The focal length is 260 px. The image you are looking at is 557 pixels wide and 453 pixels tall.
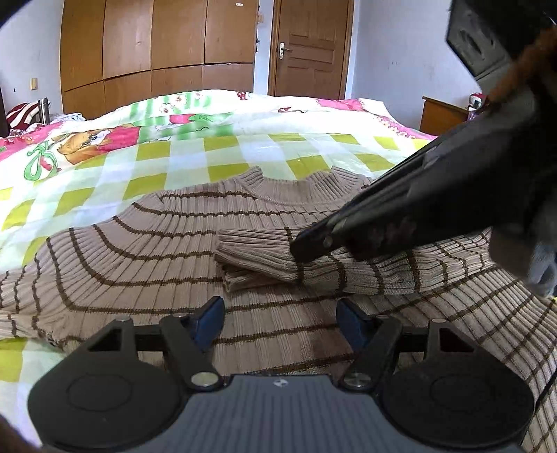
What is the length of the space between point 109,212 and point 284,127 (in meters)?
0.34

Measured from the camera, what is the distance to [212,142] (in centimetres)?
39.3

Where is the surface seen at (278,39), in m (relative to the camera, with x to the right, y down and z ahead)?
(-0.015, -2.055, 2.043)

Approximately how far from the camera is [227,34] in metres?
1.52

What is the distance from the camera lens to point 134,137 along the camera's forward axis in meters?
0.39

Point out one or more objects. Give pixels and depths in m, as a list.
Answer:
- collar (296,187): 0.301 m
- checkered cartoon quilt (167,149): 0.367 m
- ribbed cuff (251,257): 0.172 m
- beige striped sweater (146,250): 0.188 m
- sleeve (279,261): 0.172 m

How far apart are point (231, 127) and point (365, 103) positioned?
34.93 inches

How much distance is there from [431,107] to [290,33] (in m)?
1.79

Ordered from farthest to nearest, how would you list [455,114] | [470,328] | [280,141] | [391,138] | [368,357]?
[455,114] → [391,138] → [280,141] → [470,328] → [368,357]

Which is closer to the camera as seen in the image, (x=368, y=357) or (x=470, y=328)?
(x=368, y=357)

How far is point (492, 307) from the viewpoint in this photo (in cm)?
15.7

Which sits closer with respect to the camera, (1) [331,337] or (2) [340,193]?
(1) [331,337]

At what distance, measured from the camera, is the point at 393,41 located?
1722 mm

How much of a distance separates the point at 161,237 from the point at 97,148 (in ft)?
1.10

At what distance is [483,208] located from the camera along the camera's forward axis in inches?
2.80

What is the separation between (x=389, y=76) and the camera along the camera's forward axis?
1.94 metres

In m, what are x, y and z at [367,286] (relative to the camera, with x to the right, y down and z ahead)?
(0.061, 0.031, 0.172)

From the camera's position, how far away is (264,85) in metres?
2.31
